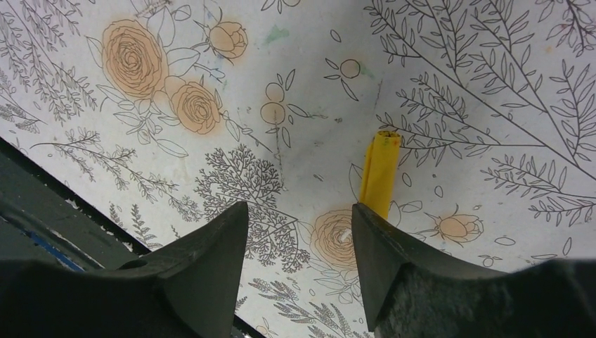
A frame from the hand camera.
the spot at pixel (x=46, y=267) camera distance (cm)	4
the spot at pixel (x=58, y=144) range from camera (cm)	20
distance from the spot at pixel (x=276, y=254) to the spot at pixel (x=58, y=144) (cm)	16
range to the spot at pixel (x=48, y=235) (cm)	24
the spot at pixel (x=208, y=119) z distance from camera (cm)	16
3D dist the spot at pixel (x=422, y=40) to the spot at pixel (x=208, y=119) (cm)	11
